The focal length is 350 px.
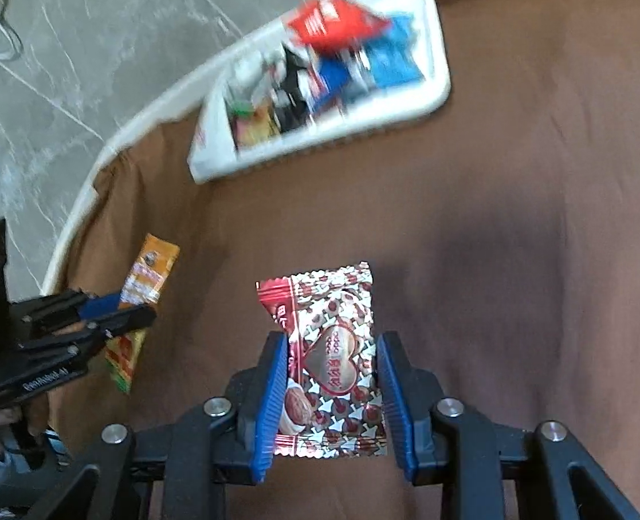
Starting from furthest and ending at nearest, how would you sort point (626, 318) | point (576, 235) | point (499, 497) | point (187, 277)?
point (187, 277) → point (576, 235) → point (626, 318) → point (499, 497)

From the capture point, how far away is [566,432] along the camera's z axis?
0.199 ft

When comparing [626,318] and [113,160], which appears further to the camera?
[113,160]

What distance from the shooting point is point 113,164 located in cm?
64.1

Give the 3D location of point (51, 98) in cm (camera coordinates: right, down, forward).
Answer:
(-58.7, -34.3, 53.3)

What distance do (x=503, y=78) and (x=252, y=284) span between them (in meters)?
0.259

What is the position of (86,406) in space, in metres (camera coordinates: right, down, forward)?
(-0.313, 0.197, 0.362)

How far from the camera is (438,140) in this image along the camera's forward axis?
0.232 m

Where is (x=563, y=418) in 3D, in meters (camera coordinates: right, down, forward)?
(0.114, 0.077, 0.124)

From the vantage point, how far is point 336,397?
0.370 feet

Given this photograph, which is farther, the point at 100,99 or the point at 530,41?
the point at 100,99

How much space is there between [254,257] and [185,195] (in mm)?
186

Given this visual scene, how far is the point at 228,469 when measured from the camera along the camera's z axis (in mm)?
66

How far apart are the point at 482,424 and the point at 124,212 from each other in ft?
1.939

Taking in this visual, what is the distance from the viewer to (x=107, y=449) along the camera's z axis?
0.060 meters

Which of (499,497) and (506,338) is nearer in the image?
(499,497)

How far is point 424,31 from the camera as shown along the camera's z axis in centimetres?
27.3

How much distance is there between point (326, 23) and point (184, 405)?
333 millimetres

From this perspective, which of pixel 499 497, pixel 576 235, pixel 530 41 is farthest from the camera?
pixel 530 41

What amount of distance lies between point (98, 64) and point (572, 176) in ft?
2.243

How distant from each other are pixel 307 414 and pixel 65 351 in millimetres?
170

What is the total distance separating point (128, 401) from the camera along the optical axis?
31.5cm

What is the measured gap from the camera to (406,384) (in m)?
0.088
